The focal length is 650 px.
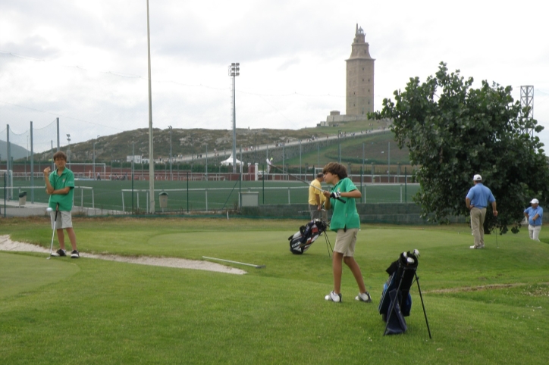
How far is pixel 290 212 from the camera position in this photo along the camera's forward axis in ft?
116

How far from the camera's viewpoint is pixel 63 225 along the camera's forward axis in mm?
12000

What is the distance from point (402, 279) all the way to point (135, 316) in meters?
2.76

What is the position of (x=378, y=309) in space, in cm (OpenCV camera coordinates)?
(120, 147, 746)

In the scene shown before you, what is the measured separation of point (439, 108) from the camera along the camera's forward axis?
1944 centimetres

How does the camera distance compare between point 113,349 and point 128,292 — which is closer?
point 113,349

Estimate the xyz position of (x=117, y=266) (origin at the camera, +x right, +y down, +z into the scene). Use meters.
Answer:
(-2.57, 1.38, 10.56)

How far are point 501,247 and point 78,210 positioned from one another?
941 inches

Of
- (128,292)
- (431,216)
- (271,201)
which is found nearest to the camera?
(128,292)

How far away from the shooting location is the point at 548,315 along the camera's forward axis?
8562 mm

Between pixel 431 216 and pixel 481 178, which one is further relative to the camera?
pixel 431 216

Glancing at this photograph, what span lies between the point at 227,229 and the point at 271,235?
7.74 metres

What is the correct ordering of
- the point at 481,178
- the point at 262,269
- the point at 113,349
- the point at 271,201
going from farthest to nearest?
1. the point at 271,201
2. the point at 481,178
3. the point at 262,269
4. the point at 113,349

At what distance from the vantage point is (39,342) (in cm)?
561

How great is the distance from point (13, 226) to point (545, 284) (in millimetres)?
22958

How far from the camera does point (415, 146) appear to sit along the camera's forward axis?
19000 millimetres

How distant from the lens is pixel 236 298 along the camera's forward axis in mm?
7742

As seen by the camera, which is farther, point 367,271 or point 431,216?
point 431,216

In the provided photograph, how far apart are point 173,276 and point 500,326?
4.59 metres

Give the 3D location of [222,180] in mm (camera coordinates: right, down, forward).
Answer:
(-6014, -219, 74812)

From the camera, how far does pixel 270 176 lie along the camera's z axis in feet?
244

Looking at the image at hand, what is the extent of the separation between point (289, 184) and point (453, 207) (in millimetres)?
44941

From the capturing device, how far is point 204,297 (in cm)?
774
